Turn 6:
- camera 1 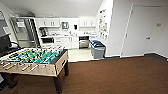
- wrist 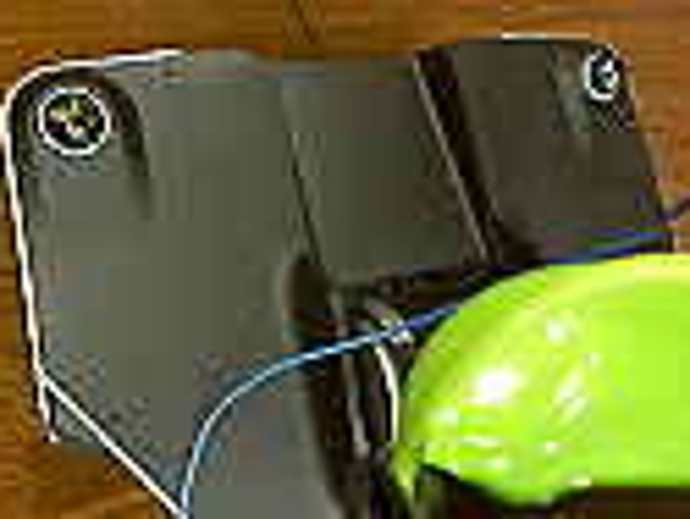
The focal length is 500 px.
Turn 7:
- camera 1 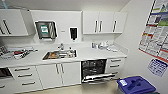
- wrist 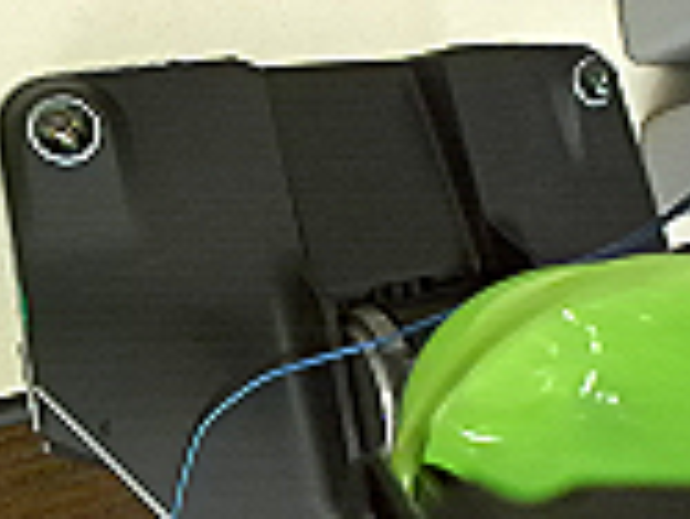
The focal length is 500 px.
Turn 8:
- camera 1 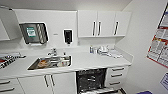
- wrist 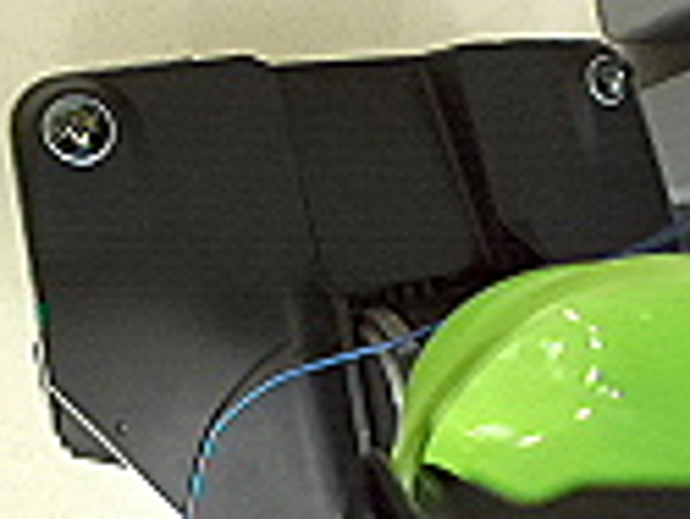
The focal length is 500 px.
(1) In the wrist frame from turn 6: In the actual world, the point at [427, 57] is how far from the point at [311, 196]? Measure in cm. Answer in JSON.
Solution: {"estimate_cm": 20.9}
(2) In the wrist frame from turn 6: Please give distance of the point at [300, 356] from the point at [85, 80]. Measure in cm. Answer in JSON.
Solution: {"estimate_cm": 28.4}
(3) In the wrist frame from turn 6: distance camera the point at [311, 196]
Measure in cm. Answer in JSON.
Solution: {"estimate_cm": 48.1}
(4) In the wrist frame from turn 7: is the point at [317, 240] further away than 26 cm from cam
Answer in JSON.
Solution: {"estimate": true}
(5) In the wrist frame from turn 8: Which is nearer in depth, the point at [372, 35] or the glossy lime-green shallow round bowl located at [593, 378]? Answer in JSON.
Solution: {"estimate": "glossy lime-green shallow round bowl located at [593, 378]"}
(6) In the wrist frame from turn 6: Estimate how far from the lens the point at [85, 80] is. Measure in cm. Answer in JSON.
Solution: {"estimate_cm": 39.1}
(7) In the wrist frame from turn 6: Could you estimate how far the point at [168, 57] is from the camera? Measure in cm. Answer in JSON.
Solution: {"estimate_cm": 42.1}
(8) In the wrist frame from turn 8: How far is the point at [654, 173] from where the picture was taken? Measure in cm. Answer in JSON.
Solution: {"estimate_cm": 58.5}
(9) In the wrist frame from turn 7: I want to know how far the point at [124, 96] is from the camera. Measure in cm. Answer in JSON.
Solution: {"estimate_cm": 40.6}
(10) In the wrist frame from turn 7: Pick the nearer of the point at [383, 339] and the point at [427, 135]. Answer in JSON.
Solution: {"estimate": "point at [383, 339]"}
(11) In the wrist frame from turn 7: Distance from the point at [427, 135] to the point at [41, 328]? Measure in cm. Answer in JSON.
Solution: {"estimate_cm": 40.8}
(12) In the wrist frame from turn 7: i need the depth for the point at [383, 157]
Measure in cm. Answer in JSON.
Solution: {"estimate_cm": 51.8}
